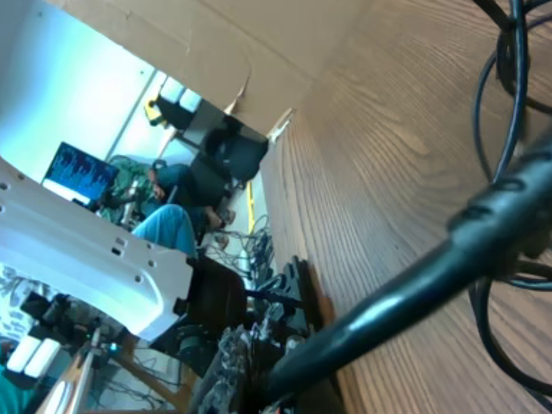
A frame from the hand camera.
Input: Work out whether the spot at 56,174 or the spot at 551,53 is the more distant one.
1: the spot at 56,174 2: the spot at 551,53
Output: 1
Input: Work out whether the spot at 108,124 or the spot at 49,207 is the more distant one.
1: the spot at 108,124 2: the spot at 49,207
Output: 1
Input: Work out whether the spot at 3,278 or the spot at 378,240 is the more distant one.
1: the spot at 378,240 2: the spot at 3,278
Output: 2
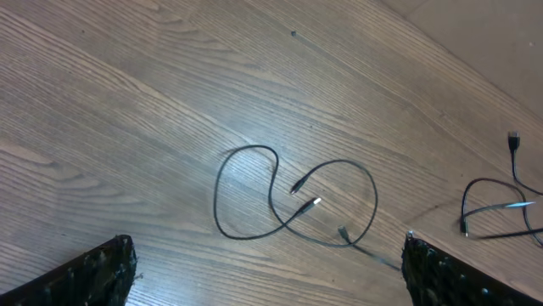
Input: Work out whether the spot at 403,77 or the spot at 237,243 is the more distant one.
1: the spot at 403,77 2: the spot at 237,243
Output: 1
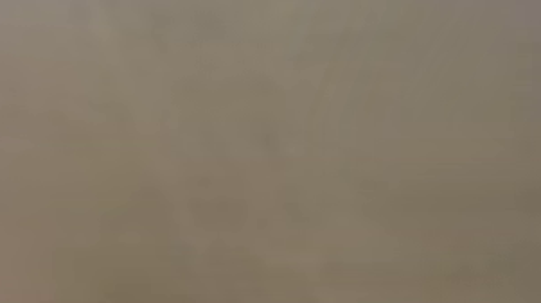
Input: Work out whether the spot at 72,29 or the spot at 171,300 is the more distant one.
1: the spot at 72,29 2: the spot at 171,300
Output: 2
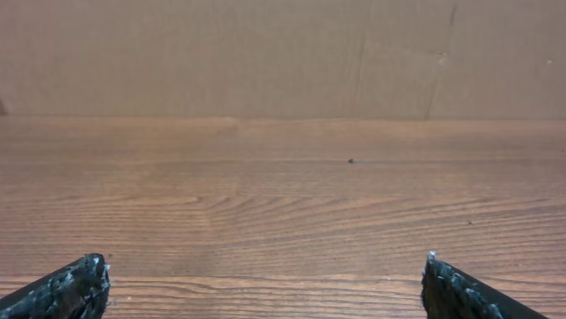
Input: Work out whether the spot at 501,264 or the spot at 71,91 is the more distant one.
1: the spot at 71,91 2: the spot at 501,264
Output: 1
